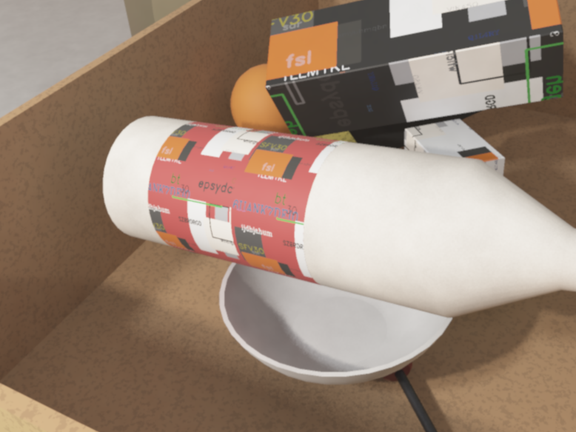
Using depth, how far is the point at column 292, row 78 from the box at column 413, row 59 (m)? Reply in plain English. Estimated: 0.085 m.
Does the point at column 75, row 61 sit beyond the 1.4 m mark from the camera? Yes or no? yes
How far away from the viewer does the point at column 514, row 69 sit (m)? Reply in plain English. The camera is 0.445 m from the point at column 514, row 69.
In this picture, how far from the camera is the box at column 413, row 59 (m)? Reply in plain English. Estimated at 0.443 m.
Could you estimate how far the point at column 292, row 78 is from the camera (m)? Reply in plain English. It's 0.471 m away.
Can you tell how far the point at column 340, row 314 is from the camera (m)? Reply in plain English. Looks like 0.462 m.
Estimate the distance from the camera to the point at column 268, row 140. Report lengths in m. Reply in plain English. It's roughly 0.405 m from the lens.
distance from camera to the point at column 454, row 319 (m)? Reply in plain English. Looks like 0.489 m.
